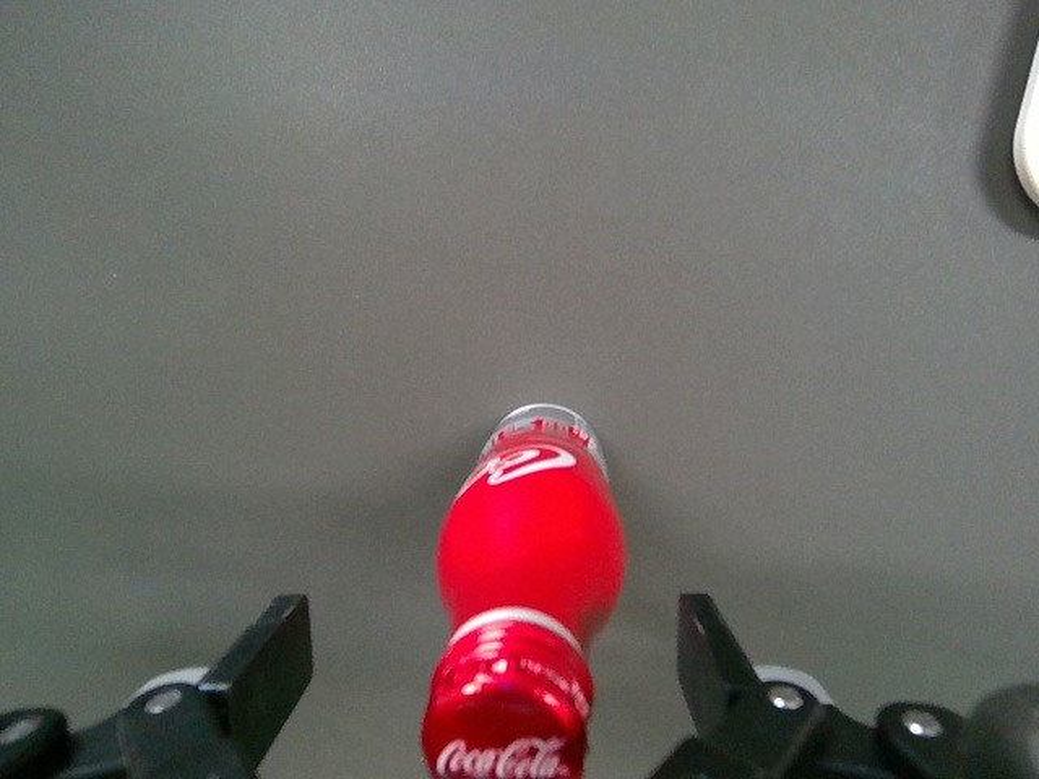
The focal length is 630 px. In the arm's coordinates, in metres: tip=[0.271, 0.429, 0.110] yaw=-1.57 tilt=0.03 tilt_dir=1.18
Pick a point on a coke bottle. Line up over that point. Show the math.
Coke bottle: pixel (533, 559)
Where the gripper would land: (487, 605)
Offset right in the image ~ 0.012 m
Offset up in the image ~ 0.018 m
Image right, in the arm's axes = (cos(yaw), sin(yaw)) = (cos(-1.57), sin(-1.57)) = (0.001, -1.000)
Image up, in the arm's axes = (-sin(yaw), cos(yaw)) = (1.000, 0.001)
Move = offset right * image right + offset up * image up = 0.012 * (0.001, -1.000) + 0.018 * (1.000, 0.001) = (0.018, -0.012) m
Target = tip + move = (0.271, 0.429) + (0.018, -0.012) = (0.289, 0.417) m
Distance to move = sqrt(0.018**2 + (-0.012)**2) = 0.022 m
Lined up before moving (within 0.02 m)? 0.022 >= 0.02, so no
